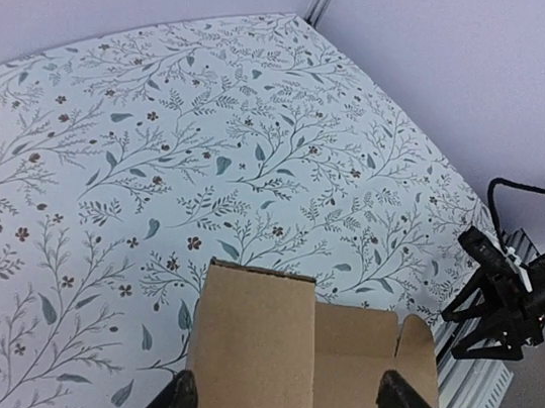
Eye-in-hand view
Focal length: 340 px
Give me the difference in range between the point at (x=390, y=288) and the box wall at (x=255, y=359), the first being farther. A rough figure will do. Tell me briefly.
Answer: Just about 27 centimeters.
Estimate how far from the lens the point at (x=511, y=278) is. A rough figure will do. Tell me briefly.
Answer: 29 centimeters from the camera.
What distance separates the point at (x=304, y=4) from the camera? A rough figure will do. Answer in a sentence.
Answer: The point at (x=304, y=4) sits about 78 centimeters away.
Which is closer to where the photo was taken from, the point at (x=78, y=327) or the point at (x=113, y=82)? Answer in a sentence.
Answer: Pretty sure it's the point at (x=78, y=327).
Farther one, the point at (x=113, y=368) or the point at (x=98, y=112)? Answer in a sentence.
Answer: That would be the point at (x=98, y=112).
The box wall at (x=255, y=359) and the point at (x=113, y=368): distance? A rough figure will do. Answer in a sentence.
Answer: It's about 20 centimeters.
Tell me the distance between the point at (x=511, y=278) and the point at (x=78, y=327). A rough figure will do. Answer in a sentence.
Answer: I'd say 44 centimeters.
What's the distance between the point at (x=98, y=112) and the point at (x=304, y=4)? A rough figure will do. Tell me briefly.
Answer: Around 61 centimeters.
